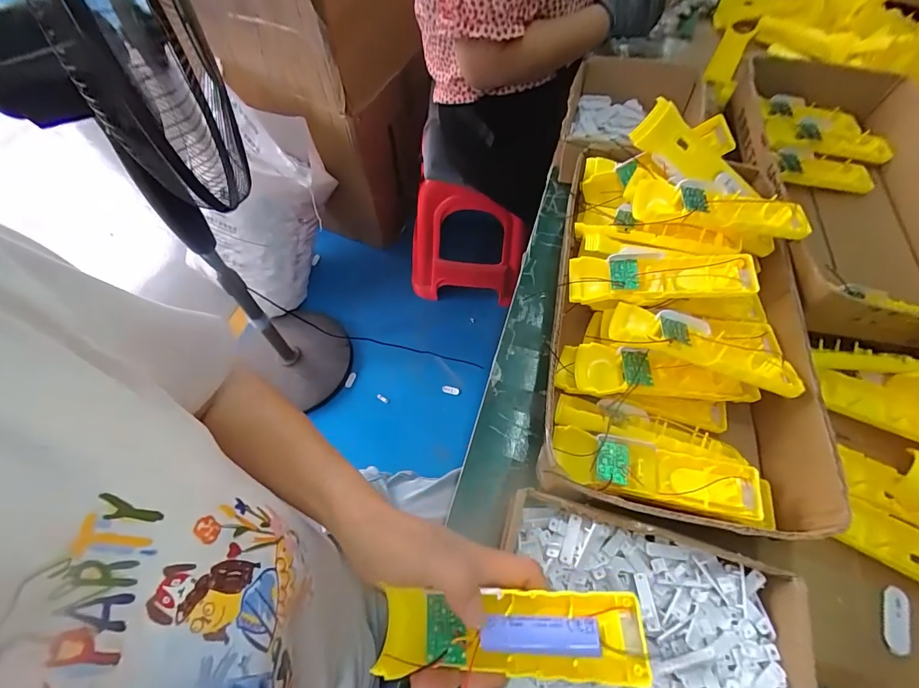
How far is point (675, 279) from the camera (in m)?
0.370
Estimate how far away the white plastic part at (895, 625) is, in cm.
33.3
